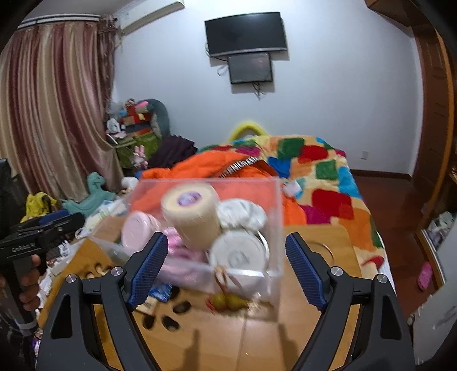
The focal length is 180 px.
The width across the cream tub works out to six centimetres.
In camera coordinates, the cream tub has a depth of eighteen centimetres.
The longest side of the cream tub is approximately eight centimetres.
